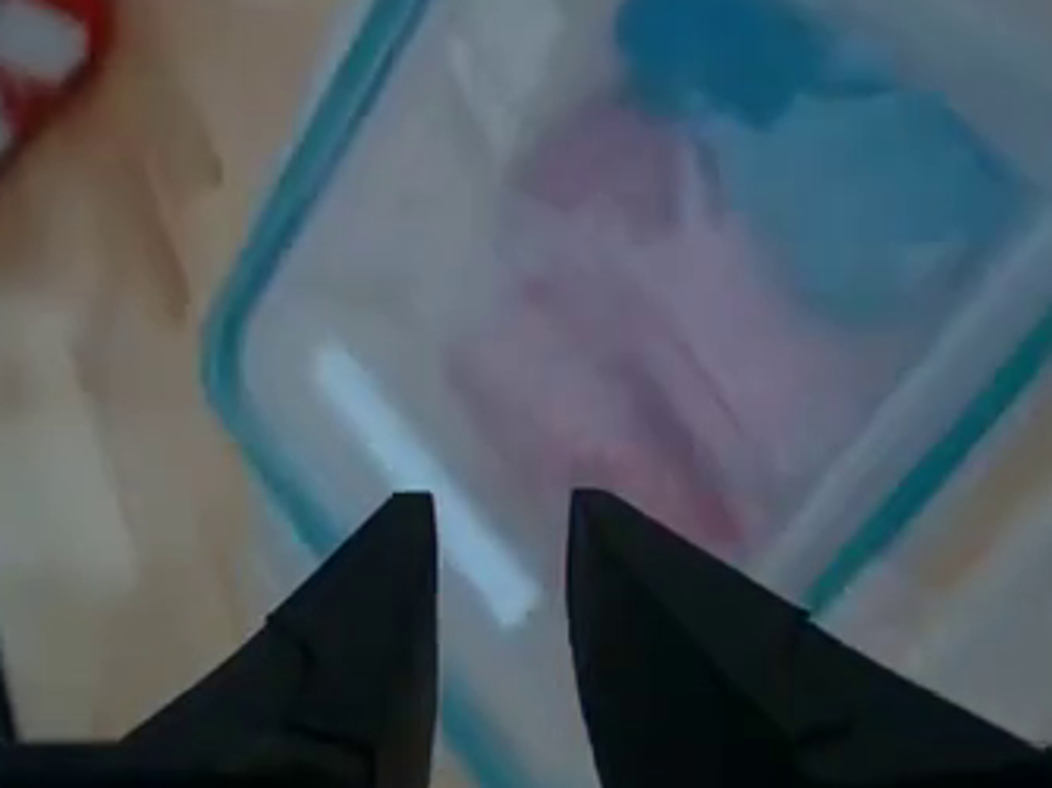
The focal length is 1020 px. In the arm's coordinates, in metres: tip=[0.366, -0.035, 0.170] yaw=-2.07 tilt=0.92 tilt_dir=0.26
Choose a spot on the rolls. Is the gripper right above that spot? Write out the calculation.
Rolls: pixel (629, 309)
Where the gripper would land: (950, 584)
Gap right in the picture ≈ -0.074 m
Gap up in the picture ≈ 0.081 m
Picture right, in the arm's axes = (cos(yaw), sin(yaw)) = (cos(-2.07), sin(-2.07)) = (-0.479, -0.878)
Picture up, in the arm's axes = (-sin(yaw), cos(yaw)) = (0.878, -0.479)
Move = gap right · picture right + gap up · picture up = -0.074 · (-0.479, -0.878) + 0.081 · (0.878, -0.479) = (0.107, 0.026) m
Goal = tip + move = (0.366, -0.035) + (0.107, 0.026) = (0.473, -0.009) m
Length of the move = √(0.107² + 0.026²) = 0.110 m
Lined up (within 0.02 m)? 0.110 ≥ 0.02, so no
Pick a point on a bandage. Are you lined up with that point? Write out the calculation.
Bandage: pixel (818, 117)
Where the gripper would land: (950, 584)
Gap right in the picture ≈ -0.015 m
Gap up in the picture ≈ 0.121 m
Picture right, in the arm's axes = (cos(yaw), sin(yaw)) = (cos(-2.07), sin(-2.07)) = (-0.479, -0.878)
Picture up, in the arm's axes = (-sin(yaw), cos(yaw)) = (0.878, -0.479)
Move = gap right · picture right + gap up · picture up = -0.015 · (-0.479, -0.878) + 0.121 · (0.878, -0.479) = (0.113, -0.045) m
Goal = tip + move = (0.366, -0.035) + (0.113, -0.045) = (0.479, -0.080) m
Length of the move = √(0.113² + (-0.045)²) = 0.122 m
Lined up (within 0.02 m)? 0.122 ≥ 0.02, so no
